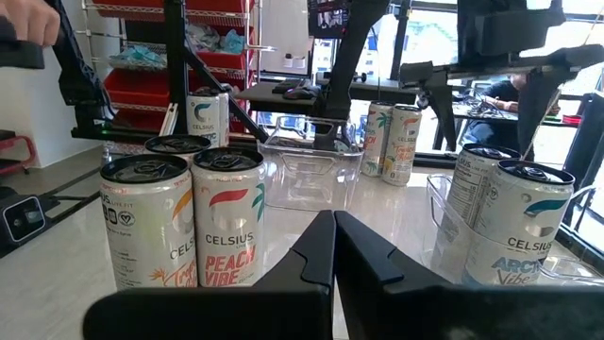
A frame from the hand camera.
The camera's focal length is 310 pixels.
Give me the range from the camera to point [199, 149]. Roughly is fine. The depth is 25 cm.
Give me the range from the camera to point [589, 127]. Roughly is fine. The depth is 226 cm.
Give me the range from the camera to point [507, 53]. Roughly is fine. The depth is 30 cm.
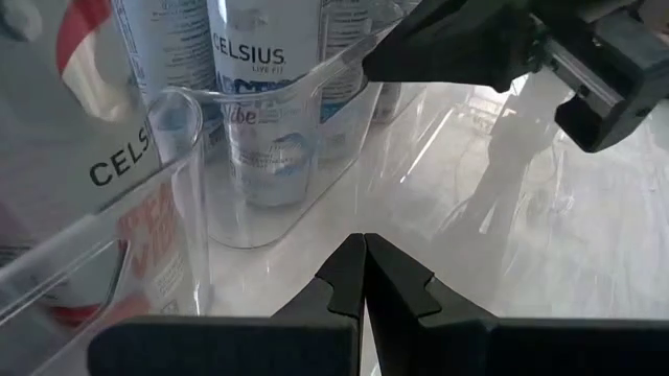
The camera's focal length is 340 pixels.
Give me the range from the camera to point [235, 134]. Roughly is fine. The depth is 18 cm.
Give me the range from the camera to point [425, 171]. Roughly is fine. The depth is 27 cm.
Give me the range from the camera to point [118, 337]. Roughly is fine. The depth is 3 cm.
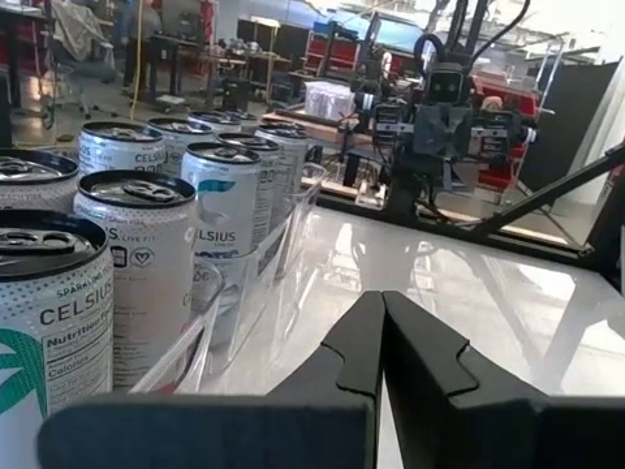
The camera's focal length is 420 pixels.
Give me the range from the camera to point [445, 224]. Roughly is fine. The depth is 73 cm.
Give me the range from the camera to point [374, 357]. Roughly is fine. The depth is 7 cm.
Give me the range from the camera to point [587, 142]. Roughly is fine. The depth is 333 cm.
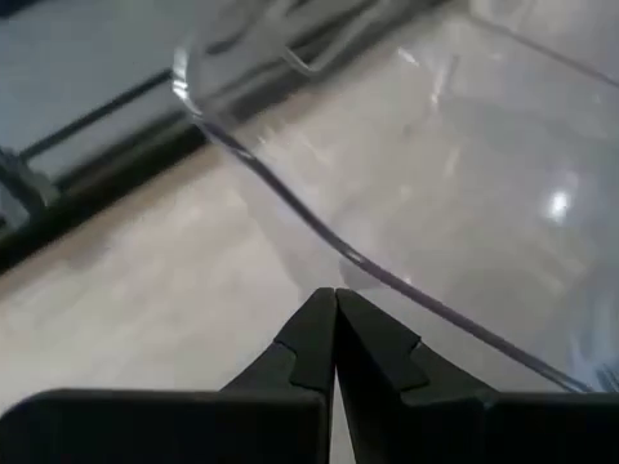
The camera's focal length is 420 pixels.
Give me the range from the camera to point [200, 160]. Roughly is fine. The depth is 23 cm.
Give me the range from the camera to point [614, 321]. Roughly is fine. The depth is 16 cm.
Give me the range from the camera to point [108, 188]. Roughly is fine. The depth is 21 cm.
